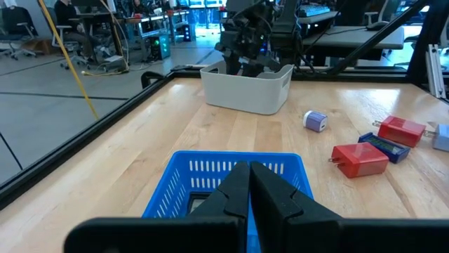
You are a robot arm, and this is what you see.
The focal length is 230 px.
Ignoring how they appear in the image, which is bigger: the small purple charger or the small red rectangular block at pixel (362,161)?

small red rectangular block

If the blue slatted plastic basket at pixel (198,169) had to go to where the small red rectangular block at pixel (362,161) is, what would the move be in the camera's left/right, up/down and forward/back directions? Use millimetres.

219 right, 7 up, 20 forward

Moving the small purple charger toward the blue slatted plastic basket at pixel (198,169): is that a move to the left or to the right in this view?

left

